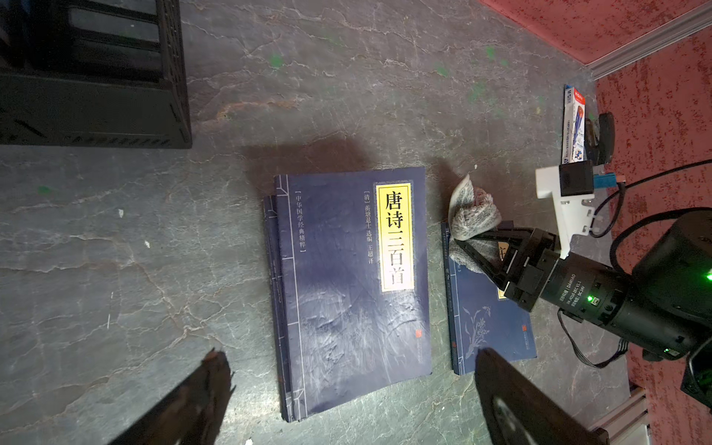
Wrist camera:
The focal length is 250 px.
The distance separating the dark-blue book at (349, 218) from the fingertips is 13.6 centimeters.
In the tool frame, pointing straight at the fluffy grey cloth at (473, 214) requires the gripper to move down.
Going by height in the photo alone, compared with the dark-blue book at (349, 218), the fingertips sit lower.
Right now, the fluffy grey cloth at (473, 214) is 26.0 centimeters from the gripper tips.
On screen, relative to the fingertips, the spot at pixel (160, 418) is lower.
